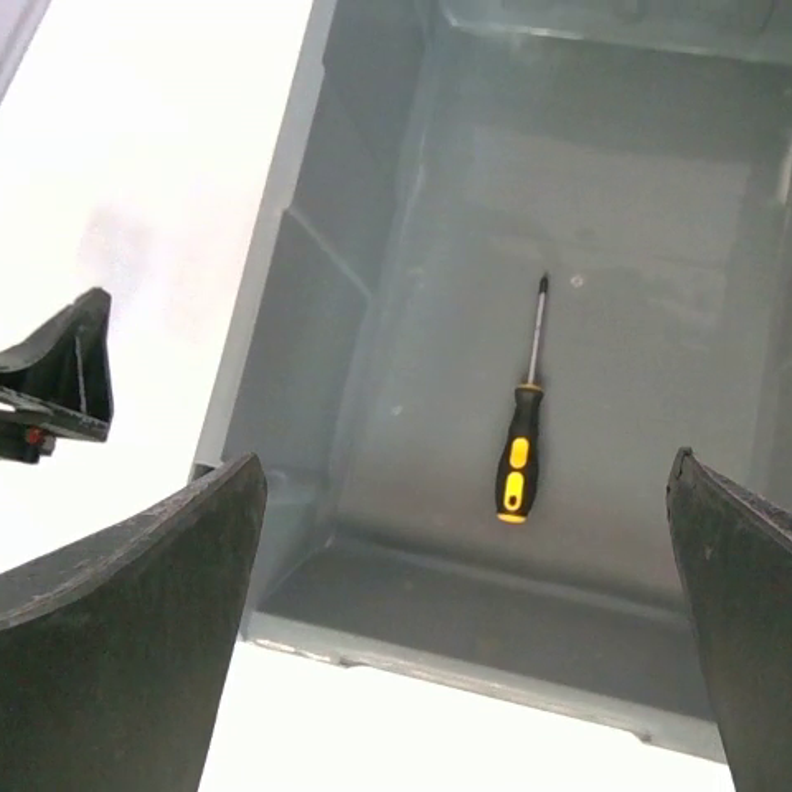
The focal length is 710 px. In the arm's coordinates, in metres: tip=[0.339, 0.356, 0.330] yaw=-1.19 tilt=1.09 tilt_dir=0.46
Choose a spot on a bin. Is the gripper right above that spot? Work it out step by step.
Bin: at (311, 312)
Spot straight below the gripper: (534, 513)
Offset right in the image ≈ -0.110 m
Offset up in the image ≈ 0.101 m
Image right, in the arm's axes = (cos(yaw), sin(yaw)) = (cos(-1.19), sin(-1.19)) = (0.372, -0.928)
Image up, in the arm's axes = (-sin(yaw), cos(yaw)) = (0.928, 0.372)
Move = offset right × image right + offset up × image up = -0.110 × (0.372, -0.928) + 0.101 × (0.928, 0.372) = (0.053, 0.140) m
Target = tip + move = (0.339, 0.356) + (0.053, 0.140) = (0.392, 0.496) m
Distance to move = √(0.053² + 0.140²) = 0.150 m
Lined up (within 0.02 m)? 0.150 ≥ 0.02, so no
